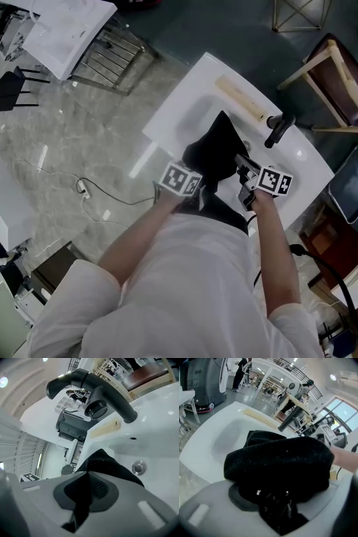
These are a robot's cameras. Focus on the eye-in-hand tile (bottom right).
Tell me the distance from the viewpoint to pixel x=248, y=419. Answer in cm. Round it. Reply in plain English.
Pixel x=248, y=419 is at a depth of 25 cm.
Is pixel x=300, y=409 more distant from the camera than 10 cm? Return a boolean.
true
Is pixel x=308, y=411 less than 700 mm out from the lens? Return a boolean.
true
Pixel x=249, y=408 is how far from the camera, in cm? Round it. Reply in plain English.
Pixel x=249, y=408 is at a depth of 27 cm.
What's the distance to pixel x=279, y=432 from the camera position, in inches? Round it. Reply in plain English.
Pixel x=279, y=432 sits 13 in from the camera.
